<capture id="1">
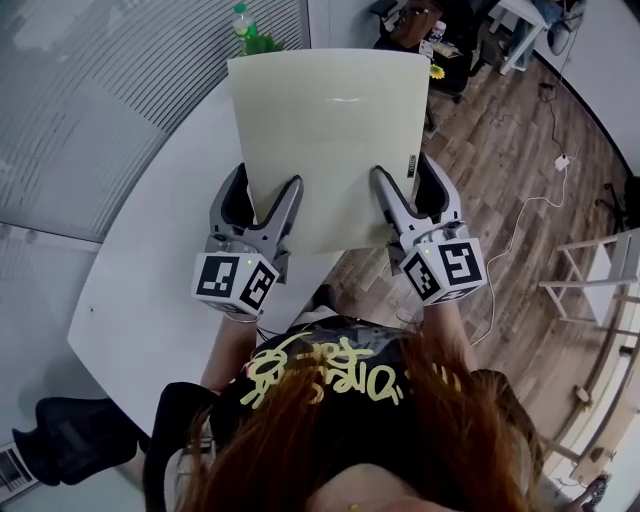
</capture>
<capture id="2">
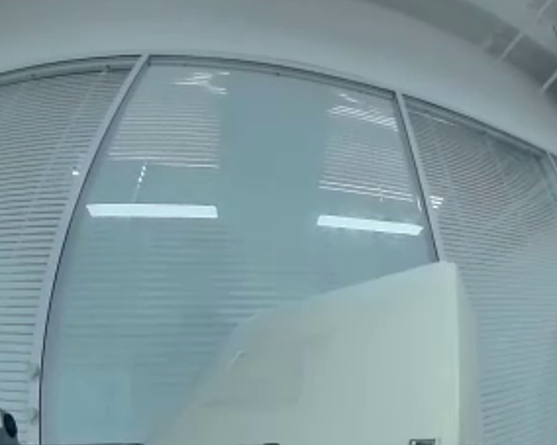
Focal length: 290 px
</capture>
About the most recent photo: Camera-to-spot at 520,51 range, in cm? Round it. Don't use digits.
one hundred seventy-nine centimetres

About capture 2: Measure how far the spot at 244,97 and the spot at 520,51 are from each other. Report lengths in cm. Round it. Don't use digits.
two hundred twenty-three centimetres

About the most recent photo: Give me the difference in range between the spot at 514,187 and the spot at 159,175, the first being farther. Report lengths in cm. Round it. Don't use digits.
twenty centimetres

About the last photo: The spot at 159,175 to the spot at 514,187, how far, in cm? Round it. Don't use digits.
one hundred forty centimetres

